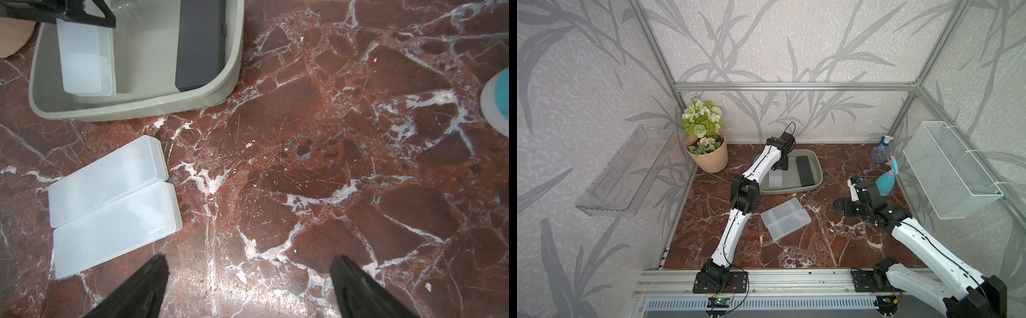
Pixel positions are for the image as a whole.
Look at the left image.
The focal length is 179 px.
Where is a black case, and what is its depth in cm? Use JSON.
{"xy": [201, 41], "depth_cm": 26.4}
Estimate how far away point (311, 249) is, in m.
0.21
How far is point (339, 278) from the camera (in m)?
0.09
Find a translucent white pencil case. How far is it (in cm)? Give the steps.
Position in the image: (85, 63)
Edges: (59, 58), (113, 55)
Span in pixels = √((113 - 59)² + (58 - 55)²) = 54 px
Actual span ≈ 7.8 cm
Distance from the camera = focal length · actual span / span in pixels = 179 · 7.8 / 54 = 25.9 cm
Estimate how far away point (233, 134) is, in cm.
26.2
